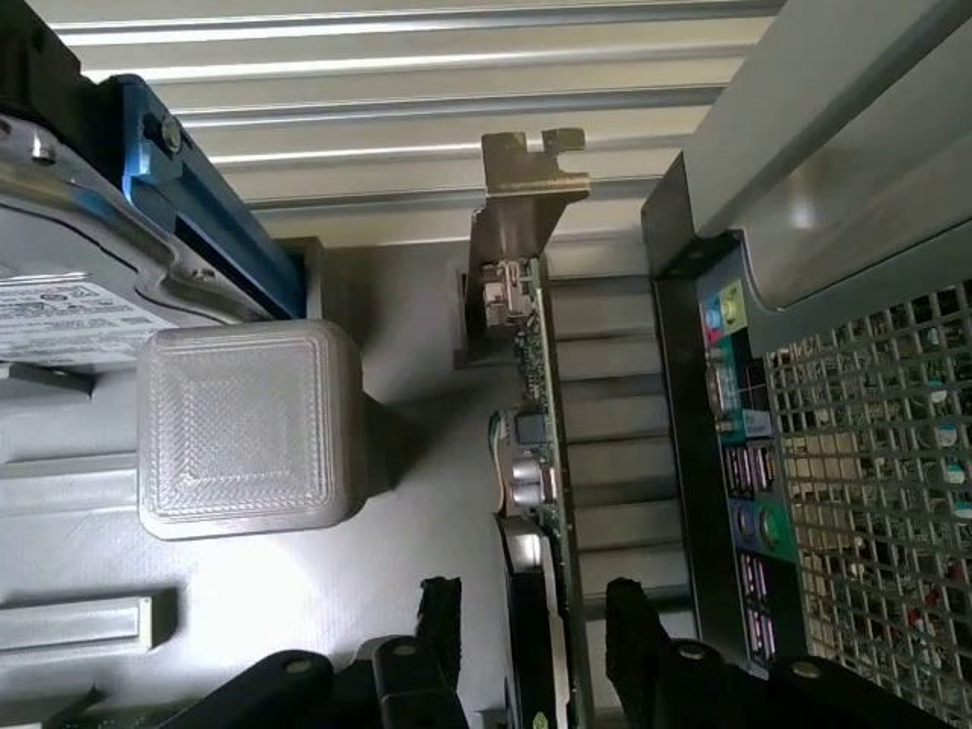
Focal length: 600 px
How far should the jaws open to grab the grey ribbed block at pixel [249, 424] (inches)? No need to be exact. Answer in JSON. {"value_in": 1}
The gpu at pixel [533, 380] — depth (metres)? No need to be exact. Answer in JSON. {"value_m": 0.16}
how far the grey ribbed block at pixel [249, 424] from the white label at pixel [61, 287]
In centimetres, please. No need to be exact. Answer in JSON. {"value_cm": 8}
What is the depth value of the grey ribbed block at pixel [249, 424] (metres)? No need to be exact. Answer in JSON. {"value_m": 0.08}
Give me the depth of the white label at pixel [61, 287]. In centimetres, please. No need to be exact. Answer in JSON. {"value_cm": 12}
